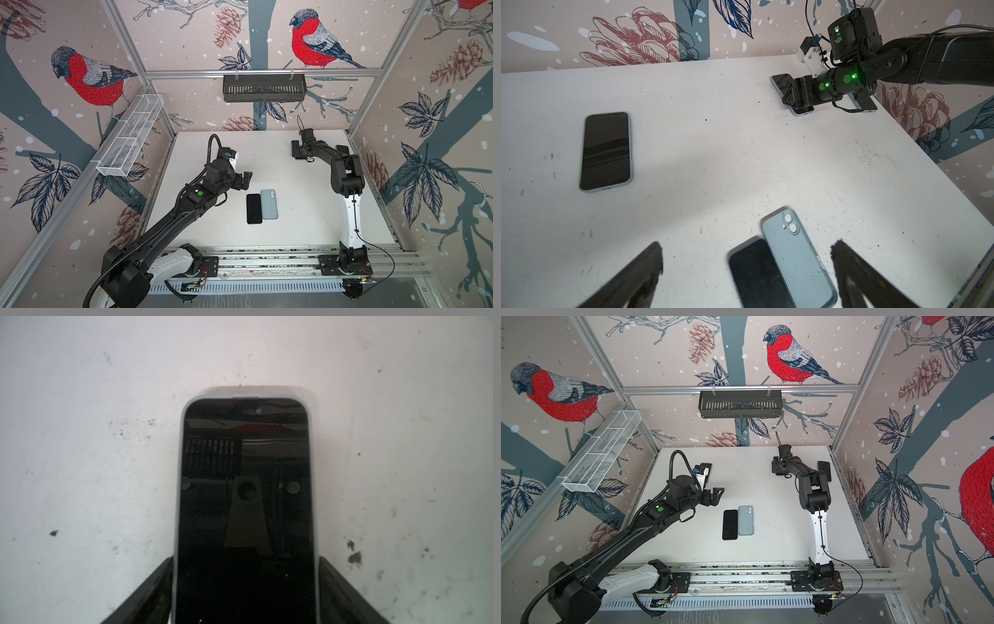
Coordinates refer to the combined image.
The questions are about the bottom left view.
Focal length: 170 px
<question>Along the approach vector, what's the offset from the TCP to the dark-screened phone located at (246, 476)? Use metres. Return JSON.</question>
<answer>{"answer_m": 0.019}</answer>
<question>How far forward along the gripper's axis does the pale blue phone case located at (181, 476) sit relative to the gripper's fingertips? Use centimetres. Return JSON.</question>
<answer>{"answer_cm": 1.9}</answer>
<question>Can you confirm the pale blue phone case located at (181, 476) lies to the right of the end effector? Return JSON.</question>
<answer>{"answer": false}</answer>
